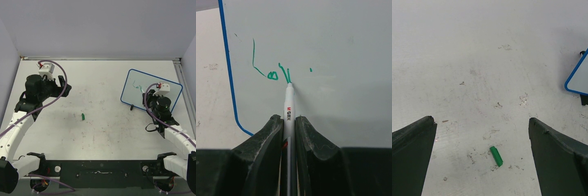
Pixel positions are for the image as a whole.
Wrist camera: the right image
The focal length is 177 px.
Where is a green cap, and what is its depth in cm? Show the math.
Position in the image: (496, 156)
Edges: (491, 146), (501, 165)
Span in the image = √((501 − 491)² + (165 − 146)²) = 21 px
True span ≈ 4.3 cm
Depth = focal length × true span / span in the image = 177 × 4.3 / 21 = 36.2 cm
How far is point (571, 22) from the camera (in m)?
0.565
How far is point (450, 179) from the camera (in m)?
0.335
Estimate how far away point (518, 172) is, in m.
0.378
